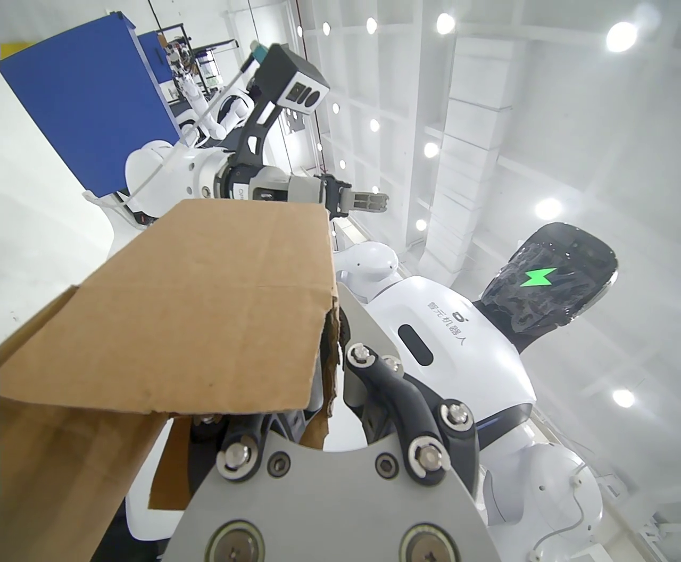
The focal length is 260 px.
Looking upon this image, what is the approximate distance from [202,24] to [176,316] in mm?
7243

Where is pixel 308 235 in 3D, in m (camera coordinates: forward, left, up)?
(0.108, 0.010, 0.022)

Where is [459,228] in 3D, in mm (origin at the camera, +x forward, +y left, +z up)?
(4280, -2173, 1016)

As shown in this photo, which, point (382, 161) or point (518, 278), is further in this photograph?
point (382, 161)

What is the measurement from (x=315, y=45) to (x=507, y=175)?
5.298 metres

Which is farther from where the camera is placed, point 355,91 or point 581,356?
point 355,91

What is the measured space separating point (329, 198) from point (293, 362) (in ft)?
0.754

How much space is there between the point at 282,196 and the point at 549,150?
4.225 metres

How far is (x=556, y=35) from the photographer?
2299mm

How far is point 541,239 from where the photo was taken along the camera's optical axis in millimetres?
461

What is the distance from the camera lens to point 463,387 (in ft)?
1.090

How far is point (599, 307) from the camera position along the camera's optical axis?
117.92 inches

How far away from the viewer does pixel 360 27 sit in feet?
14.385

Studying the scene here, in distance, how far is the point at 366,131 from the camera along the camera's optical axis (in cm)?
562.5

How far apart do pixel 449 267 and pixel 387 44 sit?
4061 mm

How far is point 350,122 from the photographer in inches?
233.04

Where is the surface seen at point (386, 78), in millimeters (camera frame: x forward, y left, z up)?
(4486, -1004, 3827)

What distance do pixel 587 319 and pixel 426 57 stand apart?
170.31 inches

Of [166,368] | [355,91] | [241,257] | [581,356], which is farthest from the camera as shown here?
[355,91]

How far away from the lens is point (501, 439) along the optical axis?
34.8 cm

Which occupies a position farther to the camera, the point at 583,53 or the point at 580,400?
the point at 580,400

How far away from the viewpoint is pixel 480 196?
3.834 meters

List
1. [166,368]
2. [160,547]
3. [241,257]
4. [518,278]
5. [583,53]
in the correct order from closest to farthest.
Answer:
[166,368]
[241,257]
[160,547]
[518,278]
[583,53]
